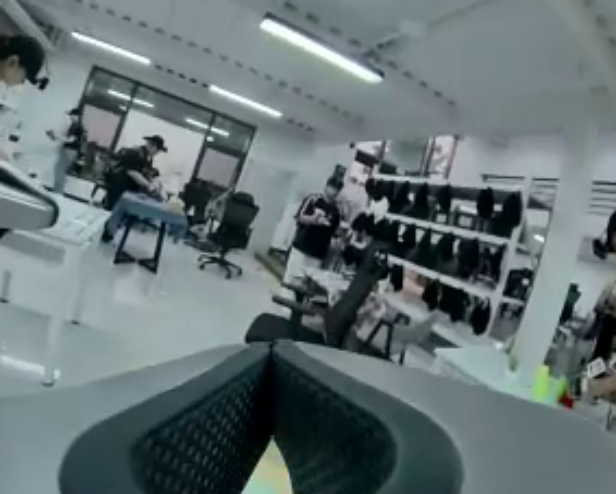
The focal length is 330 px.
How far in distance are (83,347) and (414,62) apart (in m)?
3.590

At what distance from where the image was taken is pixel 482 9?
181.9 cm

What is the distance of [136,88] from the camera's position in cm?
412.6

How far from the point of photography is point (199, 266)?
170.41 inches

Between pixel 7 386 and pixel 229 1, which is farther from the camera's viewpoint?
pixel 229 1

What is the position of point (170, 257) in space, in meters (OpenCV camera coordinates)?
(-1.810, 0.183, 4.207)

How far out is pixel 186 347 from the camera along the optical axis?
92.46 inches

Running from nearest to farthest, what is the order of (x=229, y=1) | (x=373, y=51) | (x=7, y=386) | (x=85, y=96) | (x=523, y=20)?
(x=7, y=386)
(x=523, y=20)
(x=229, y=1)
(x=373, y=51)
(x=85, y=96)

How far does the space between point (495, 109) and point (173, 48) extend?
166.10 inches

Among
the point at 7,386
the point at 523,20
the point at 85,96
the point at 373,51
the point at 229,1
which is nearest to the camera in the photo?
the point at 7,386

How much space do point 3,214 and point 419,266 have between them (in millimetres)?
3174

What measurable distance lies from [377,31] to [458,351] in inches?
101.52

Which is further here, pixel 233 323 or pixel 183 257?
pixel 183 257

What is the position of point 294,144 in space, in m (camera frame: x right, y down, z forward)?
(-0.200, -1.630, 5.108)

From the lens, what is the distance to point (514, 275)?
8.698 feet

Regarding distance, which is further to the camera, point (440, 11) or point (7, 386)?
point (440, 11)

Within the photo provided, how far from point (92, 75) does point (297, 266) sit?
4105 millimetres

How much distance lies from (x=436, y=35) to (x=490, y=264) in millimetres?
1915

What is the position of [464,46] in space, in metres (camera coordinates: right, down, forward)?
(1.359, -1.616, 2.323)

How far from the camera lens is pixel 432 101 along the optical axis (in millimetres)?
3405

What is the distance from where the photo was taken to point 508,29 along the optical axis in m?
1.923

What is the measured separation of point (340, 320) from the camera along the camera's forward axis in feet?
6.153

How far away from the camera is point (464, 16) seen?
1.954m
